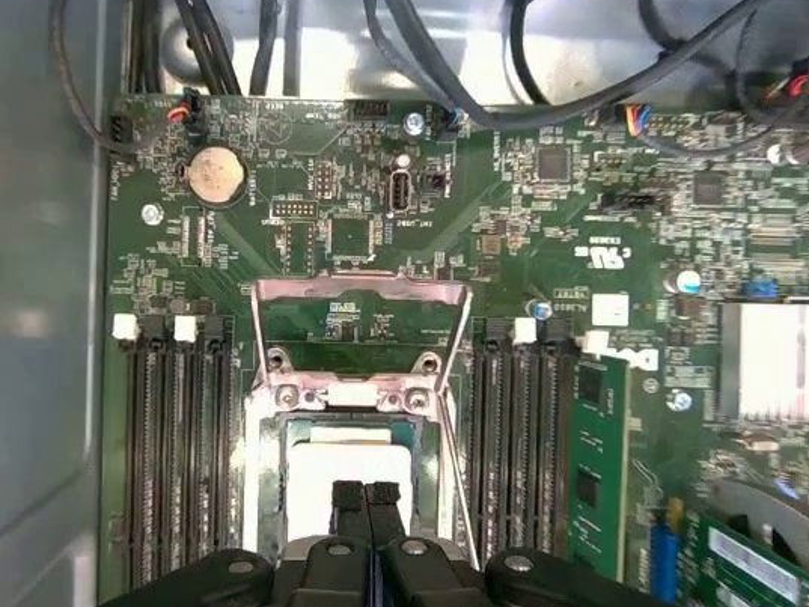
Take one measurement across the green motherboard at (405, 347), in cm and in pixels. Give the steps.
Real size ≈ 22.5 cm
Edge pixels: (106, 347), (720, 347)
Size in the image = 720 - 106 = 614 px
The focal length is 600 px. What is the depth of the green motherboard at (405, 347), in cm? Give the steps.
Depth = focal length × real size / size in the image = 600 × 22.5 / 614 = 22.0 cm
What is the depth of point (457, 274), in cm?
21.9
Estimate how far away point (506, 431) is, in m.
0.215
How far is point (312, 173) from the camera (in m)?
0.219
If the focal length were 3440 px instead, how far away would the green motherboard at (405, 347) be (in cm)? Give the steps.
Depth = focal length × real size / size in the image = 3440 × 22.5 / 614 = 126.1 cm
